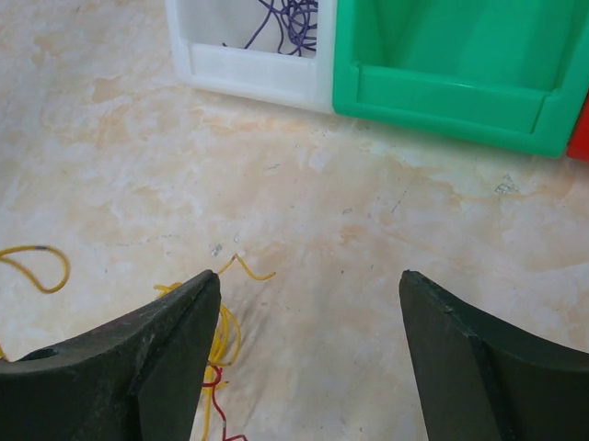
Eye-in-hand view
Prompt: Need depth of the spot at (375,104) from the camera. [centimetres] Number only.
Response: 21.4

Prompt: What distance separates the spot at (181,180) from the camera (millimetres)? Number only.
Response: 285

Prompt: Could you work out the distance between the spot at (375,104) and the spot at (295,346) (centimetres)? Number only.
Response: 13.8

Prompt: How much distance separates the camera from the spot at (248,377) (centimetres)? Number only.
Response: 21.6

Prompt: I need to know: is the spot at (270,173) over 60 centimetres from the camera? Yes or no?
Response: No

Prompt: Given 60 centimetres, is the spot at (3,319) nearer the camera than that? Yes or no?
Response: Yes

